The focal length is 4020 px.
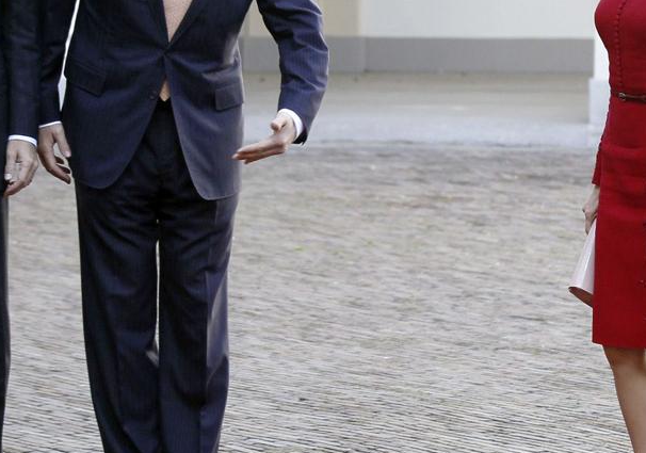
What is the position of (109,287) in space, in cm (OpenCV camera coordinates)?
(-51, 14, 959)

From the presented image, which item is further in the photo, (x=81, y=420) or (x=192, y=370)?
(x=81, y=420)

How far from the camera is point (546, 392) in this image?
43.9 feet

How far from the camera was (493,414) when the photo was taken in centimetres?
1275

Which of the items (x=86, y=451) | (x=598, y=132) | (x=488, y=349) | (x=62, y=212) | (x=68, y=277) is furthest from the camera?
(x=598, y=132)

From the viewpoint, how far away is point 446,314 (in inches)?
643

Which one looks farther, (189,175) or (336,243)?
(336,243)

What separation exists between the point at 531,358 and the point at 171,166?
5.16 metres

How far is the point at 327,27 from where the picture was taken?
1678 inches

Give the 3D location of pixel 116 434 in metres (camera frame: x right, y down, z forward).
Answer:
(-0.49, 0.50, 9.60)

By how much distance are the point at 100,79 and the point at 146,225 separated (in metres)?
0.38

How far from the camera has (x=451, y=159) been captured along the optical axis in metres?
26.9

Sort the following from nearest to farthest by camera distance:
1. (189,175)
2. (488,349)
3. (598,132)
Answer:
1. (189,175)
2. (488,349)
3. (598,132)

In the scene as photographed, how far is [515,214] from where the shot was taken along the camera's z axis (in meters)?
22.0

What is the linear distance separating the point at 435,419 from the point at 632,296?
349 cm

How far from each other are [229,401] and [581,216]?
8617 mm

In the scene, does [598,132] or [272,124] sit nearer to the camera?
[272,124]

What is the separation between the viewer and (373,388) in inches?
532

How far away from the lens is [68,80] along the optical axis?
32.2ft

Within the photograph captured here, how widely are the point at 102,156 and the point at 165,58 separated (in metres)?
0.28

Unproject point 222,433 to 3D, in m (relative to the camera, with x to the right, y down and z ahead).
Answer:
(-0.31, 0.63, 12.23)

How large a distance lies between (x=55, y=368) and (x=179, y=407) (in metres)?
4.56

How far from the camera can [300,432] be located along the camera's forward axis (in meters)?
12.2
